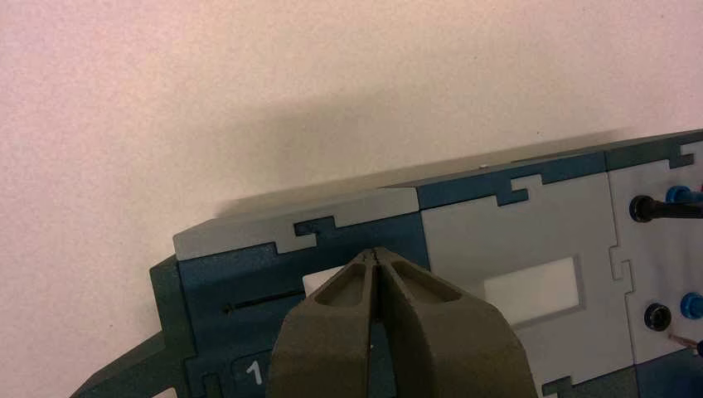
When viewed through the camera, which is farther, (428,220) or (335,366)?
(428,220)

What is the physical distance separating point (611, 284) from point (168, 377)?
20.4 centimetres

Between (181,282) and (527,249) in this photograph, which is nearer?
(181,282)

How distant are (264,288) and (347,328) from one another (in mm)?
74

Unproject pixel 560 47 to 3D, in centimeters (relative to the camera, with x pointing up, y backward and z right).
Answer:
(11.5, -26.8, 15.8)

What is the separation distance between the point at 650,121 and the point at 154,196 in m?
0.369

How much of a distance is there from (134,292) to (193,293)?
10.3 cm

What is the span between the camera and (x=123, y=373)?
0.437 ft

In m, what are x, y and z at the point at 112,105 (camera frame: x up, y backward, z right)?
(0.055, -0.208, -0.139)

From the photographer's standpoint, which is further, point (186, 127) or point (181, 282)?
point (186, 127)

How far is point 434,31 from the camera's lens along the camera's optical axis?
0.247 metres

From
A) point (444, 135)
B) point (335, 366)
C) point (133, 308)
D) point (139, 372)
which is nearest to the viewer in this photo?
point (335, 366)

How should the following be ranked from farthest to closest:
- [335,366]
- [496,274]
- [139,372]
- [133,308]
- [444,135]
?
[444,135]
[133,308]
[496,274]
[139,372]
[335,366]

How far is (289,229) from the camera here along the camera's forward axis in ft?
0.471

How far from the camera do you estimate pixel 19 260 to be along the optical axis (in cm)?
19.9

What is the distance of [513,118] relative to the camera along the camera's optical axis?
260mm

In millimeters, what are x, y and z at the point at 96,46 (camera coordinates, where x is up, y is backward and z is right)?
(90, -206, -147)

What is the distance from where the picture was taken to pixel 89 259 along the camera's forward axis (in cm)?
20.6

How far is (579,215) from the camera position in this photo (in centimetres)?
17.2

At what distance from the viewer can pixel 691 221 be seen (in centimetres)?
18.5

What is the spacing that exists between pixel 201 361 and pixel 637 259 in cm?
20.8

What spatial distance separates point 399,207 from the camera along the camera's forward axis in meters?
0.153

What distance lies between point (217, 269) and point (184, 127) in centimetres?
11.6
